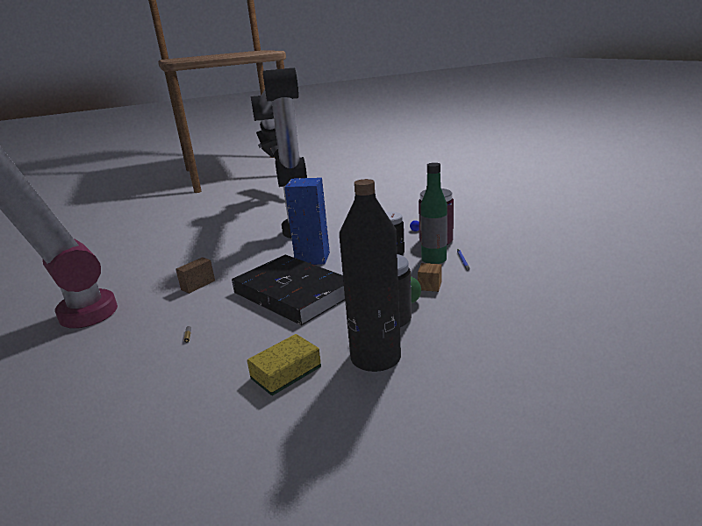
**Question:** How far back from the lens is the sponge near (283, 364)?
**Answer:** 78.9 cm

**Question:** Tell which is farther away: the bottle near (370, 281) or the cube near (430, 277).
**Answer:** the cube

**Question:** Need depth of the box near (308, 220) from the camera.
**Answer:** 116.1 cm

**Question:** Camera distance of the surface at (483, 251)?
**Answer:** 120.7 cm

